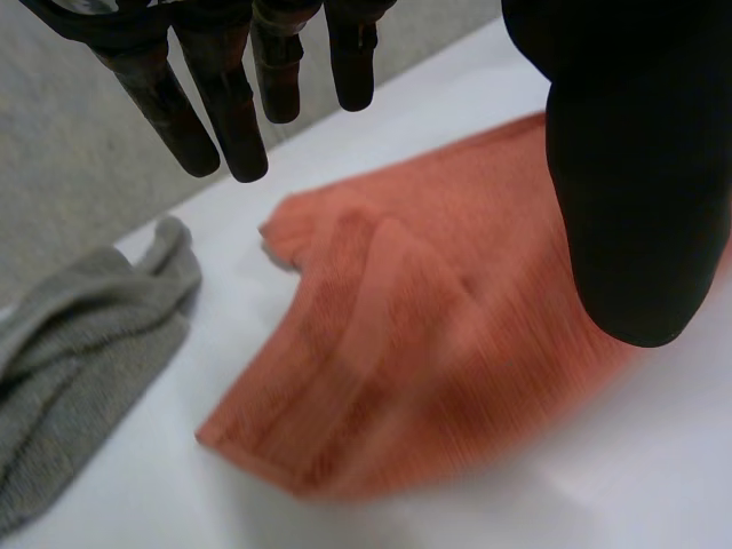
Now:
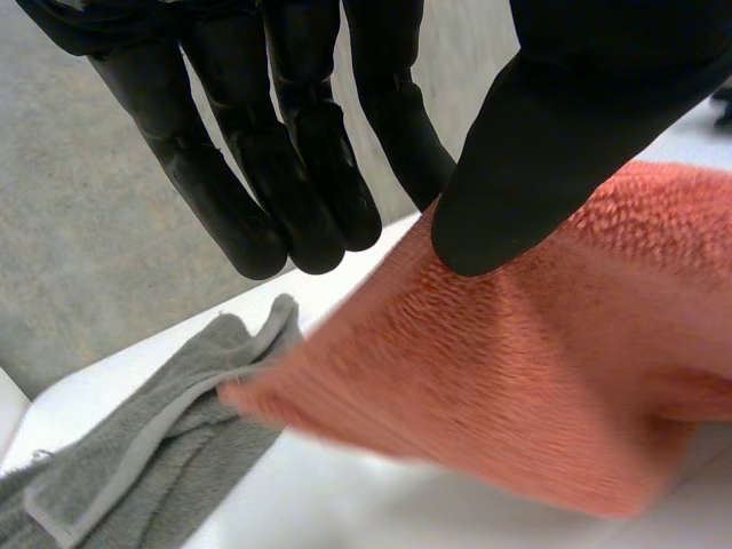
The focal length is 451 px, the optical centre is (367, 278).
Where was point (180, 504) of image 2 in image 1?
[45, 452]
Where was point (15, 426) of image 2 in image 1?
out of view
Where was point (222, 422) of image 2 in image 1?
[92, 348]
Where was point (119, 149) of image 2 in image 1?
out of view
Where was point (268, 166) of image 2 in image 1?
moved
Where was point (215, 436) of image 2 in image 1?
[85, 365]
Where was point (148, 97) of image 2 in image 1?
on the gripper
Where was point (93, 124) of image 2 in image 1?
out of view
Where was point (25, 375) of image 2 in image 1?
out of view
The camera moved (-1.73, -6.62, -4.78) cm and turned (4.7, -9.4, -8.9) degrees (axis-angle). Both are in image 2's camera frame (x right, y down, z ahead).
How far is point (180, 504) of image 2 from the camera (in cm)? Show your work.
Match in image 1: (45, 452)
Lens distortion: small
With the camera's turn undone = (45, 452) rotated by (-4.7, 9.4, 8.9) degrees = (115, 432)
Parallax in y = 432 - 504 = -72 px
Pixels from centre = 432 - 278 = 154 px
Depth = (focal length * move down - pixels from centre * move ahead) / parallax = (451 * (-6.62) - 154 * (-4.78)) / (-72) = (-2985.62 - (-736.12)) / (-72) = -2249.5 / (-72) = 31.2 cm
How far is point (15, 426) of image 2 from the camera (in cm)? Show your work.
Match in image 1: out of view, so can't triangulate
Depth by eye: about 52.7 cm
